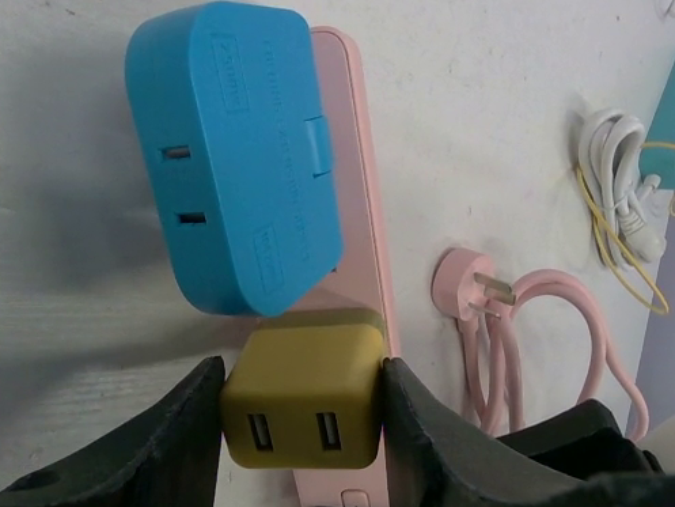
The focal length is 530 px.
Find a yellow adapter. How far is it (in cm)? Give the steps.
Pixel: (302, 407)
Opposite edges: (223, 388), (376, 388)
Span in the image = 376 - 223 = 153 px
True span: about 3.7 cm
Depth = focal length * true span / span in the image = 530 * 3.7 / 153 = 12.8 cm
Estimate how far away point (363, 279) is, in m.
0.16
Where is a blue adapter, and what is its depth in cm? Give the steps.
Pixel: (220, 74)
Opposite edges: (207, 5), (268, 314)
Span in the image = sqrt((268 - 207)^2 + (314 - 5)^2) = 315 px
True span: about 6.3 cm
Depth = focal length * true span / span in the image = 530 * 6.3 / 315 = 10.6 cm
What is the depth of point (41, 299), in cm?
14.0
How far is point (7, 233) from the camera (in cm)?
13.1
